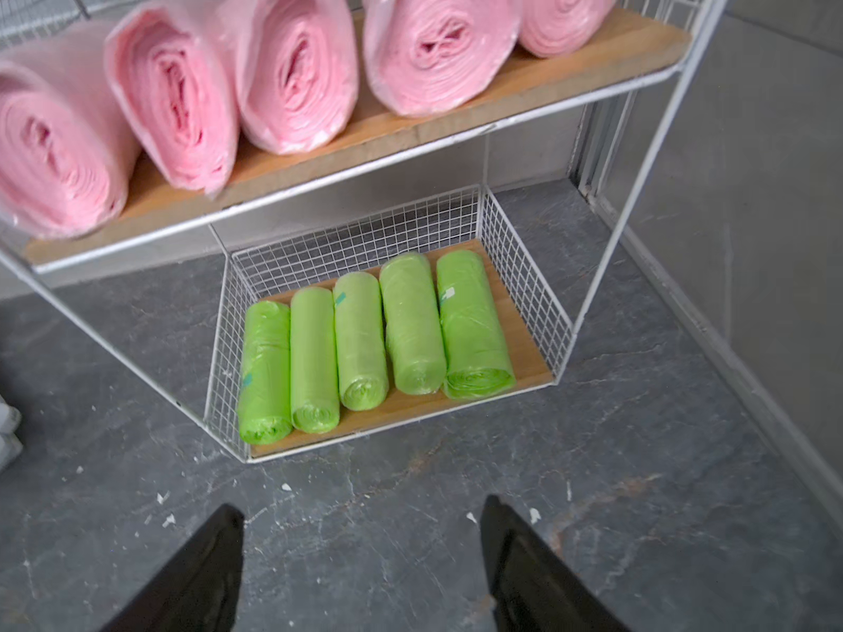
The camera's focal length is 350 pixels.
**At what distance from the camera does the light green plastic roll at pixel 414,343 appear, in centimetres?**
30.9 centimetres or so.

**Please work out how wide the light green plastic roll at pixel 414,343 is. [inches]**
1.9 inches

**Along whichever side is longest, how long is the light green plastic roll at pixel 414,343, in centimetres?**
around 13.7 centimetres

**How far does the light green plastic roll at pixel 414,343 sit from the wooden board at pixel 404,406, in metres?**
Close to 0.062 metres.

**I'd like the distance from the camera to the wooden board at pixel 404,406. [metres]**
Somewhere near 0.333 metres.

